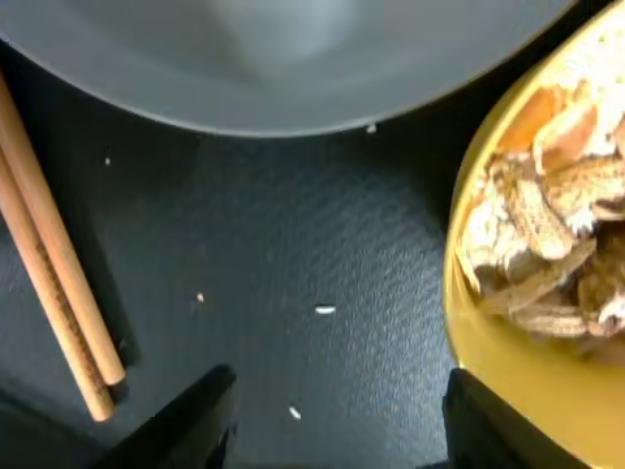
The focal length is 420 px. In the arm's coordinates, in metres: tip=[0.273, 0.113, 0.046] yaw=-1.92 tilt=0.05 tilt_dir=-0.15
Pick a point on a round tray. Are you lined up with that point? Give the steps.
Round tray: pixel (315, 235)
Going straight down, the gripper lands at: (340, 278)
Offset right in the image: about -0.008 m
Offset up in the image: about 0.016 m
Image right, in the arm's axes = (cos(yaw), sin(yaw)) = (cos(-1.92), sin(-1.92)) = (-0.342, -0.940)
Image up, in the arm's axes = (-sin(yaw), cos(yaw)) = (0.940, -0.342)
Move = offset right * image right + offset up * image up = -0.008 * (-0.342, -0.940) + 0.016 * (0.940, -0.342) = (0.018, 0.002) m
New position = tip + move = (0.273, 0.113) + (0.018, 0.002) = (0.291, 0.115) m
Length of the move = sqrt(0.018^2 + 0.002^2) = 0.018 m
Lined up (within 0.02 m)? 0.018 < 0.02, so yes
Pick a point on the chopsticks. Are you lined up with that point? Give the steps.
Chopsticks: pixel (22, 223)
Going straight down, the gripper lands at: (340, 278)
Offset right in the image: about -0.102 m
Offset up in the image: about 0.020 m
Image right, in the arm's axes = (cos(yaw), sin(yaw)) = (cos(-1.92), sin(-1.92)) = (-0.342, -0.940)
Image up, in the arm's axes = (-sin(yaw), cos(yaw)) = (0.940, -0.342)
Move = offset right * image right + offset up * image up = -0.102 * (-0.342, -0.940) + 0.020 * (0.940, -0.342) = (0.054, 0.089) m
New position = tip + move = (0.273, 0.113) + (0.054, 0.089) = (0.327, 0.202) m
Length of the move = sqrt(0.054^2 + 0.089^2) = 0.104 m
Lined up (within 0.02 m)? 0.104 >= 0.02, so no
